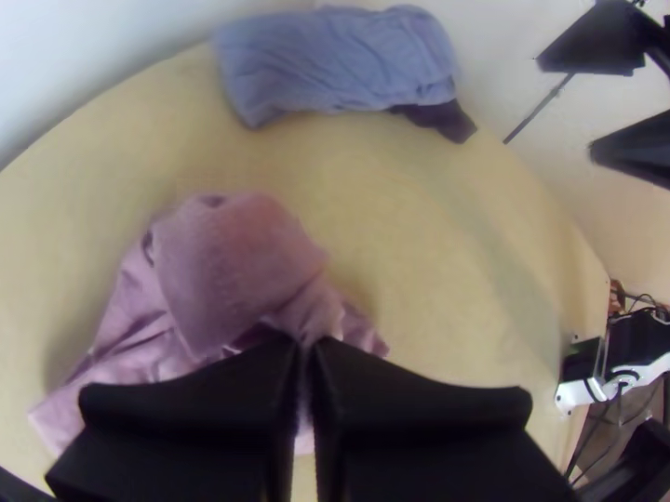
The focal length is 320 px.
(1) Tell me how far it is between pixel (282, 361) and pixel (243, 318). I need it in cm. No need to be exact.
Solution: My estimate is 4 centimeters.
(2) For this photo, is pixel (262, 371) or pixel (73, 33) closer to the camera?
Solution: pixel (262, 371)
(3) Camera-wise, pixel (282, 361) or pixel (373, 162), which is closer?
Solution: Pixel (282, 361) is nearer.
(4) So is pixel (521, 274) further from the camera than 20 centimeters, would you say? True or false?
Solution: true
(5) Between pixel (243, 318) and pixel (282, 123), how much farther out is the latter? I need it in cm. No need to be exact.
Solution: Around 22 centimeters, I think.
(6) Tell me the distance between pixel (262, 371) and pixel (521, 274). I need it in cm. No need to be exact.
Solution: About 38 centimeters.
